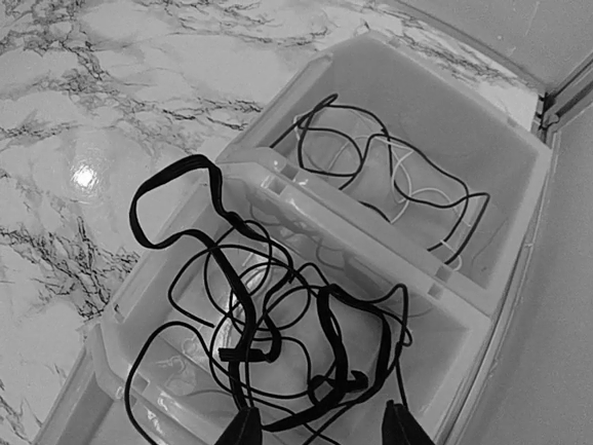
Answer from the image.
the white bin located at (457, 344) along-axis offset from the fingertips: 58 mm
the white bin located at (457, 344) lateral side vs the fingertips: right
